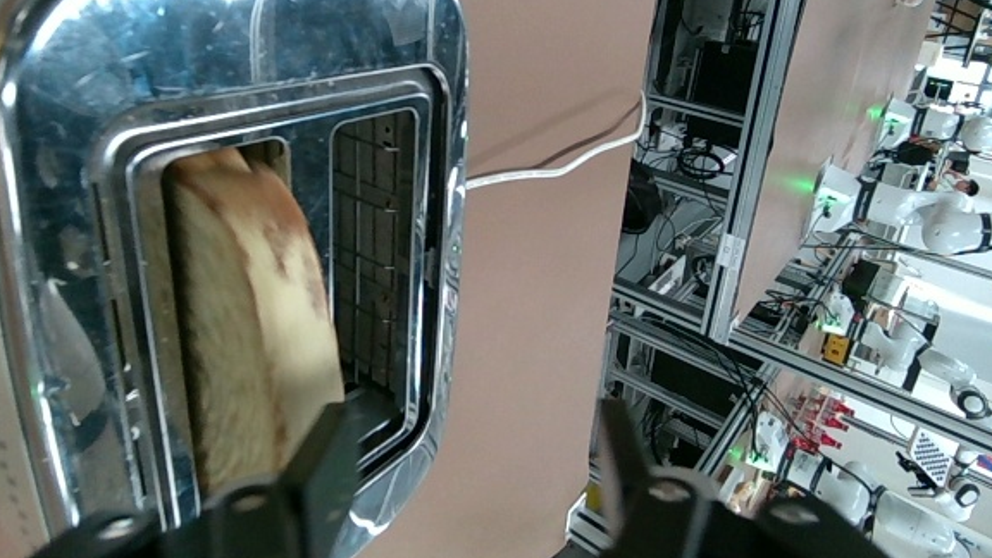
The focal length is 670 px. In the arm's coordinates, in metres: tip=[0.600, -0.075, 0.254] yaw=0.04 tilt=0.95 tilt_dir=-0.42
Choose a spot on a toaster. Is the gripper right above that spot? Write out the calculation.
Toaster: at (226, 219)
Where the gripper would land: (60, 163)
Gap right in the image ≈ -0.020 m (measured parallel to the ground, though from here the point appears right of the landing spot)
Gap up in the image ≈ 0.049 m (measured parallel to the ground, though from here the point appears below the landing spot)
Image right, in the arm's axes = (cos(yaw), sin(yaw)) = (cos(0.04), sin(0.04)) = (0.999, 0.040)
Image up, in the arm's axes = (-sin(yaw), cos(yaw)) = (-0.040, 0.999)
Move = gap right · image right + gap up · image up = -0.020 · (0.999, 0.040) + 0.049 · (-0.040, 0.999) = (-0.022, 0.048) m
Goal = tip + move = (0.600, -0.075) + (-0.022, 0.048) = (0.578, -0.027) m
Length of the move = √((-0.022)² + 0.048²) = 0.053 m
Lined up (within 0.02 m)? 0.053 ≥ 0.02, so no
